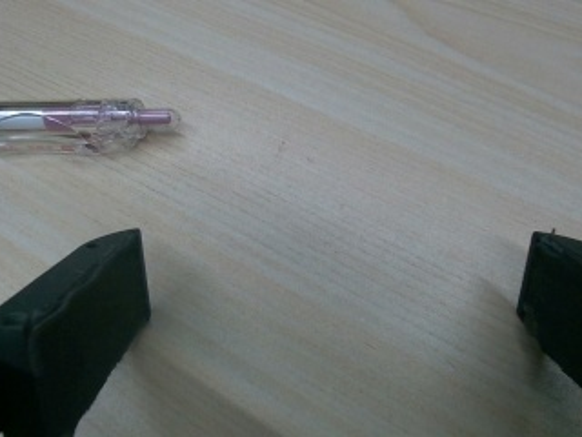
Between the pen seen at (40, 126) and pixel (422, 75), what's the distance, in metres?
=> About 0.121 metres.
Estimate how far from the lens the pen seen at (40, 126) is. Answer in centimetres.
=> About 11.5 centimetres.
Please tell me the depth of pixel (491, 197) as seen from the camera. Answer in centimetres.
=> About 11.2 centimetres.
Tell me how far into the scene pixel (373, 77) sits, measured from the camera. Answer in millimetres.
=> About 133 millimetres.
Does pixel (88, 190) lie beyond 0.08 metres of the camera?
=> Yep.
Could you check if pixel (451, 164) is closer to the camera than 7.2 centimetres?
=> Nope.
